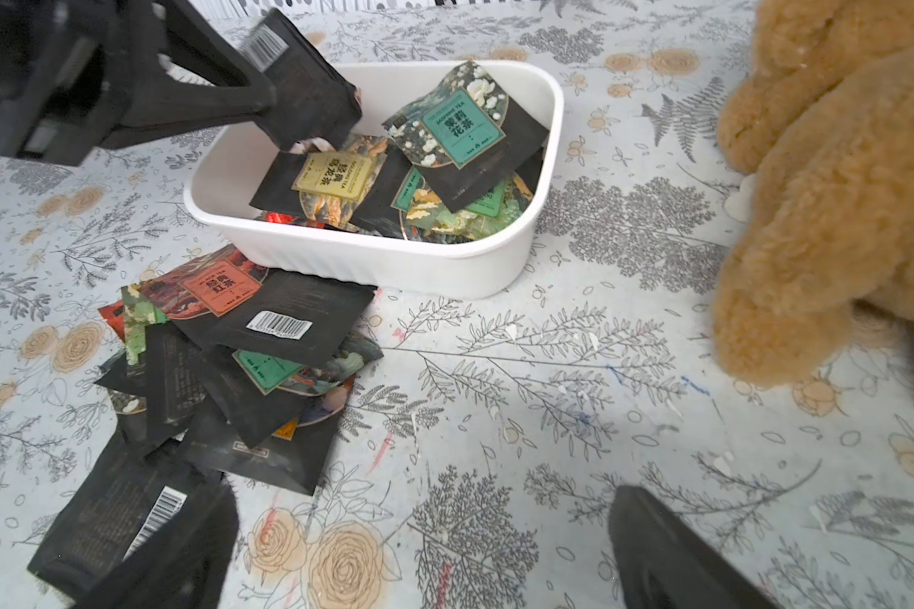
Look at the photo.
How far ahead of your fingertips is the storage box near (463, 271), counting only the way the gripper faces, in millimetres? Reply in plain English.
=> The along-axis distance from the fingertips to the storage box near (463, 271) works out to 145 mm.
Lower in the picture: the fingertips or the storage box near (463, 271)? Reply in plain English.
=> In the picture, the fingertips appear lower than the storage box near (463, 271).
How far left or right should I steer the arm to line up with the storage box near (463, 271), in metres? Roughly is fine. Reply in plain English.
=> The lateral offset of the storage box near (463, 271) from the gripper fingertips is 0.02 m right.
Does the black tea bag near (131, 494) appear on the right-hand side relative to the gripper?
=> no
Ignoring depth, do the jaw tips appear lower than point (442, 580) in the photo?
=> No.
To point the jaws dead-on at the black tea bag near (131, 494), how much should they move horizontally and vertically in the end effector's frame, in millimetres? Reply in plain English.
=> In the tool frame, pointing the fingers straight at the black tea bag near (131, 494) calls for a shift of 167 mm left and 125 mm down.
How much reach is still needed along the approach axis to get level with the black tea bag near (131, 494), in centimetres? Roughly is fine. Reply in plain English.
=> In the pointing direction, the distance still to close between the jaws and the black tea bag near (131, 494) is 10 cm.
